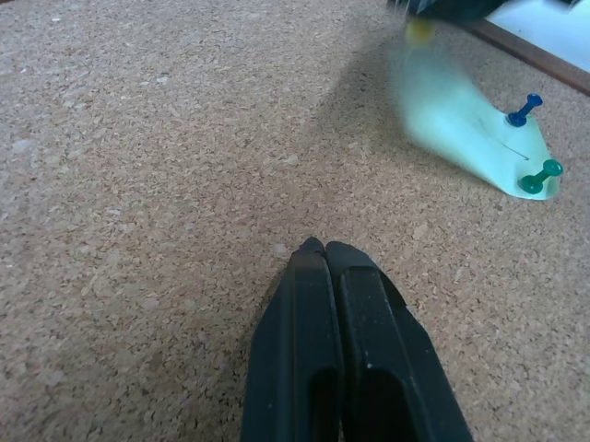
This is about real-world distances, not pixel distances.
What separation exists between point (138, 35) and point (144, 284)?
0.381 feet

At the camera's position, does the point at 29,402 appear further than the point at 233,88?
No

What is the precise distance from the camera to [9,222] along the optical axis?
9.7cm

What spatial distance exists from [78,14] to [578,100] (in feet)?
0.79

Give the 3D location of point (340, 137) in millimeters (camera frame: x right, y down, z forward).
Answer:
(17, -33, 137)

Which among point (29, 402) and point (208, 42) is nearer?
point (29, 402)

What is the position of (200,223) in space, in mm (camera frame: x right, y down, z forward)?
(-28, 0, 106)

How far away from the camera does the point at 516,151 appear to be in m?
0.15

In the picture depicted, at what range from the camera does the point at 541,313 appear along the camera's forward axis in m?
0.11

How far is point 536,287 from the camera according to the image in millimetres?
113

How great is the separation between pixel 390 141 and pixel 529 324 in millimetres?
78

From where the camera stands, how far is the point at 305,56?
163 millimetres

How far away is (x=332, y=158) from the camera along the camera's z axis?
0.13 meters

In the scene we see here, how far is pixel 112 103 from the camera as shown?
0.13m

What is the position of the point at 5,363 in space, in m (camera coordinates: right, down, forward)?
(-0.064, 0.031, 0.079)

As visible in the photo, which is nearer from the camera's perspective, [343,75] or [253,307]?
[253,307]

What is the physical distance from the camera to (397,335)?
0.206 ft

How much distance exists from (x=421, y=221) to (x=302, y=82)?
0.08 meters

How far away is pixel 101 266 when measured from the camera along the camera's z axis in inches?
3.72

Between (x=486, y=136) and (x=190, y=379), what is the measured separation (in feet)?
0.47

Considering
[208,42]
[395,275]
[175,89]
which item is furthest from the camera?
[208,42]

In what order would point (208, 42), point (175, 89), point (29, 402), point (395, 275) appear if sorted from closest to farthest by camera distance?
1. point (29, 402)
2. point (395, 275)
3. point (175, 89)
4. point (208, 42)
